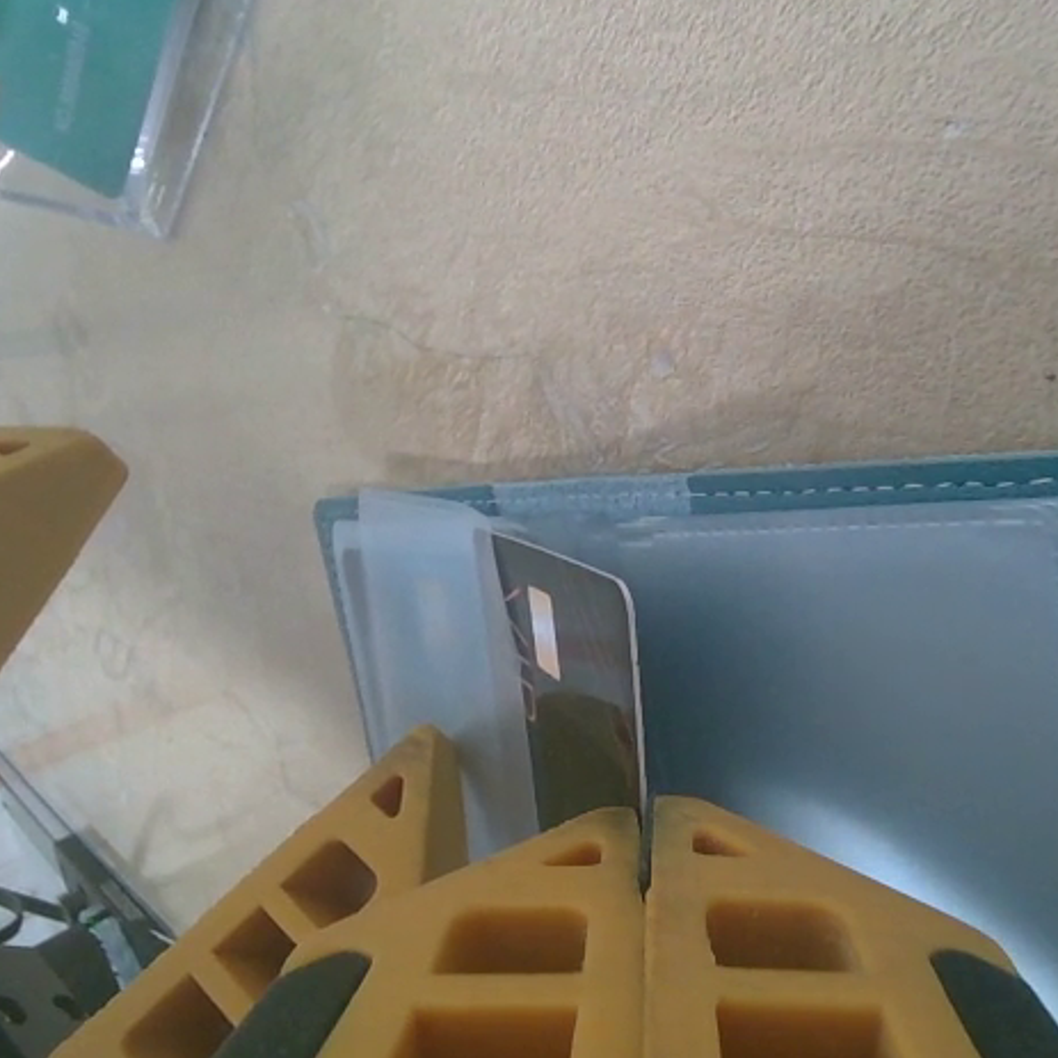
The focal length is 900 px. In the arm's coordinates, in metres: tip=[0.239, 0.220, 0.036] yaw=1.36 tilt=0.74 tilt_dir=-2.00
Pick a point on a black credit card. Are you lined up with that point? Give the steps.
Black credit card: pixel (588, 668)
Going straight down, the gripper lands at: (775, 758)
Gap right in the image: about -0.025 m
Gap up in the image: about 0.006 m
Image right, in the arm's axes = (cos(yaw), sin(yaw)) = (cos(1.36), sin(1.36)) = (0.209, 0.978)
Image up, in the arm's axes = (-sin(yaw), cos(yaw)) = (-0.978, 0.209)
Move = gap right * image right + gap up * image up = -0.025 * (0.209, 0.978) + 0.006 * (-0.978, 0.209) = (-0.011, -0.023) m
New position = tip + move = (0.239, 0.220) + (-0.011, -0.023) = (0.228, 0.197) m
Distance to move = sqrt((-0.011)^2 + (-0.023)^2) = 0.025 m
Lined up (within 0.02 m)? 0.025 >= 0.02, so no
